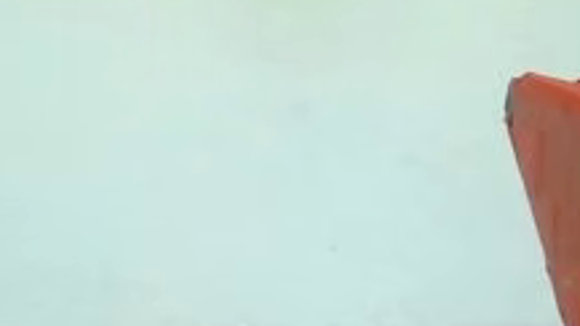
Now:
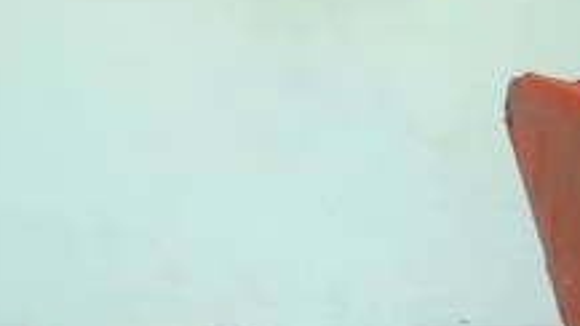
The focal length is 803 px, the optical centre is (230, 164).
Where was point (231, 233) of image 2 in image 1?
[235, 263]
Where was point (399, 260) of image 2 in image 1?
[404, 281]
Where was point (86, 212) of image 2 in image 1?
[91, 249]
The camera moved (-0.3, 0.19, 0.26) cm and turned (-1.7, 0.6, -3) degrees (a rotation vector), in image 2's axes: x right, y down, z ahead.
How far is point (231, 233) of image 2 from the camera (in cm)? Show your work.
Same point in image 1: (235, 263)
Lens distortion: small
Corrected for the turn = (235, 263) rotated by (1.7, -0.6, 3) degrees = (222, 239)
Shift in x = 222 - 231 = -9 px, too small to triangulate
Estimated depth ≈ 27.8 cm
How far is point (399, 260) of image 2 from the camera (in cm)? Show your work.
Same point in image 1: (404, 281)
Lens distortion: small
Corrected for the turn = (404, 281) rotated by (1.7, -0.6, 3) degrees = (389, 265)
Shift in x = 389 - 399 = -10 px
Pixels from centre = 389 - 230 = 159 px
Depth = (focal length * move right - pixels from centre * move ahead) / shift = (803 * (-0.3) - 159 * 0.26) / (-10) = (-240.9 - 41.34) / (-10) = -282.24 / (-10) = 28.2 cm
